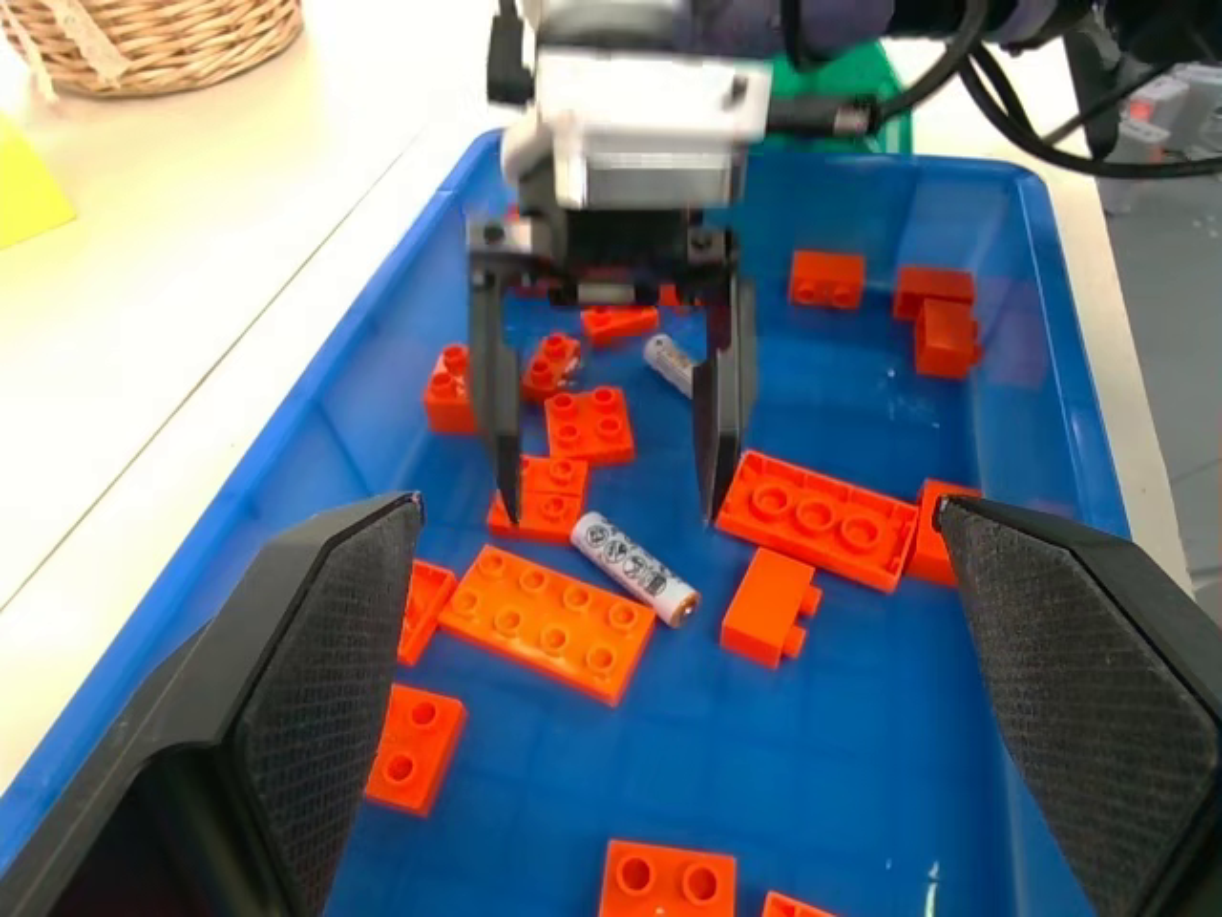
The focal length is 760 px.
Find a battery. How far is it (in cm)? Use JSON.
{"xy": [621, 558], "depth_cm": 23.6}
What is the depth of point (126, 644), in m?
0.170
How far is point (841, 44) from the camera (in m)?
0.216
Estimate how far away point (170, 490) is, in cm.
28.4
